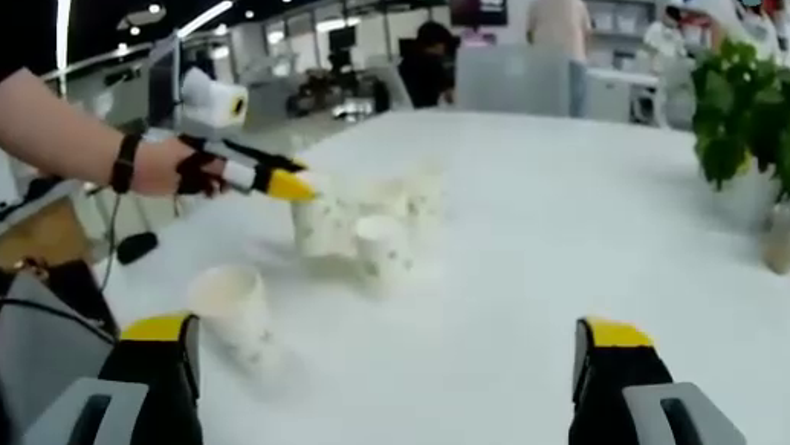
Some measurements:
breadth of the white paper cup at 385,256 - 5.5 cm
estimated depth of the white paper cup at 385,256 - 32.8 cm
